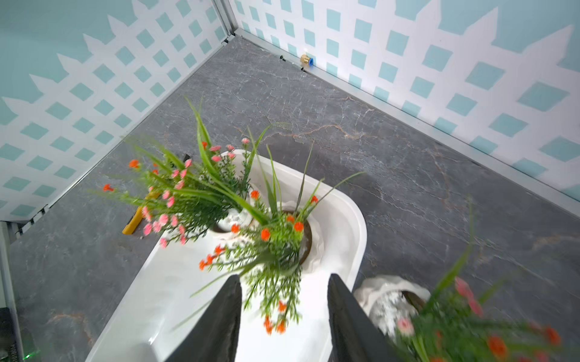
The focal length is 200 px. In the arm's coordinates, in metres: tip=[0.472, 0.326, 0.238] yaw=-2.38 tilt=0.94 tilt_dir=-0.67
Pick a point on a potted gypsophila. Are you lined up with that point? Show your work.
Potted gypsophila: pixel (438, 328)
Where the gripper would land if it went straight down: (315, 288)
Gap right in the image: about 0.095 m
Gap up in the image: about -0.023 m
Image right, in the arm's axes = (cos(yaw), sin(yaw)) = (cos(-2.38), sin(-2.38)) = (-0.724, -0.690)
Image up, in the arm's axes = (-sin(yaw), cos(yaw)) = (0.690, -0.724)
Move = gap right * image right + gap up * image up = 0.095 * (-0.724, -0.690) + (-0.023) * (0.690, -0.724) = (-0.085, -0.049) m
New position = tip + move = (0.472, 0.326) + (-0.085, -0.049) = (0.387, 0.277) m
Length of the move = sqrt((-0.085)^2 + (-0.049)^2) = 0.098 m
Lined up (within 0.02 m)? 0.098 >= 0.02, so no
